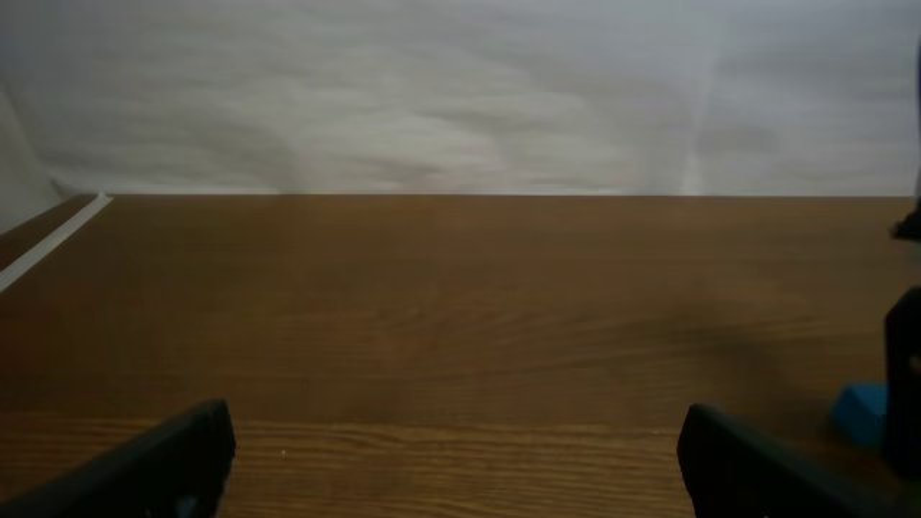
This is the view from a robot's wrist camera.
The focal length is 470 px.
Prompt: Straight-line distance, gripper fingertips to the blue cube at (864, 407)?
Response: Around 31.9 centimeters to the blue cube at (864, 407).

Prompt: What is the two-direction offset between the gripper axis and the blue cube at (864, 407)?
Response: It's 24.3 centimeters right and 13.3 centimeters down in the gripper's frame.

